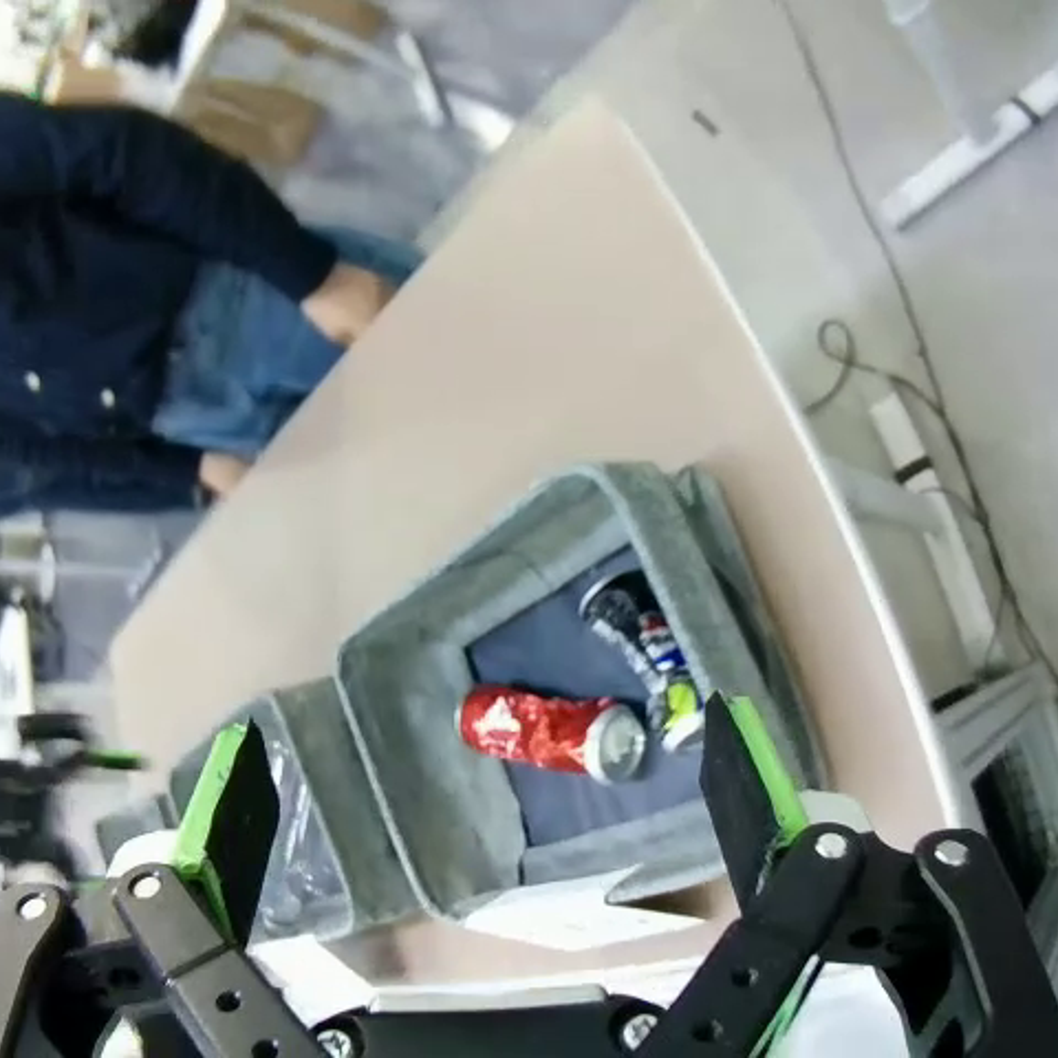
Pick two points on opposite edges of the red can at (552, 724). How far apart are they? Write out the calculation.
True span ~ 4.7 cm
Edges: (543, 768), (558, 699)
Apparent span = sqrt((558 - 543)**2 + (768 - 699)**2) = 71 px
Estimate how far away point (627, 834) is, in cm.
49.3
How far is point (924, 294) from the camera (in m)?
1.10
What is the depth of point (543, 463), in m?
0.58
